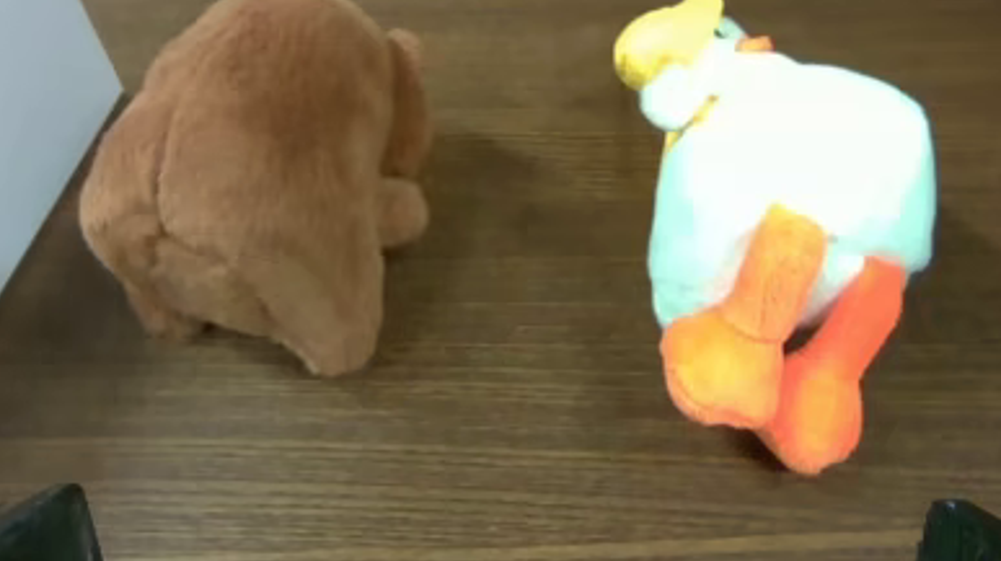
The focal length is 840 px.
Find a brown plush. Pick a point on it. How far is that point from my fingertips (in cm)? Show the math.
Where the fingertips would meet: pixel (518, 529), depth ≈ 9.5 cm
Brown plush: pixel (249, 200), depth ≈ 20.8 cm
Forward = object depth - fingertip depth = 20.8 - 9.5 = 11.3 cm
Right of the fingertips ≈ -6.7 cm
Down from the fingertips ≈ -4.0 cm
Total distance = √(forward² + right² + down²) = √(11.3² + (-6.7)² + (-4.0)²) = 13.7 cm
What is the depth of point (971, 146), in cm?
30.6
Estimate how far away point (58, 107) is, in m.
0.298
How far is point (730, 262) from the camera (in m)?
0.210
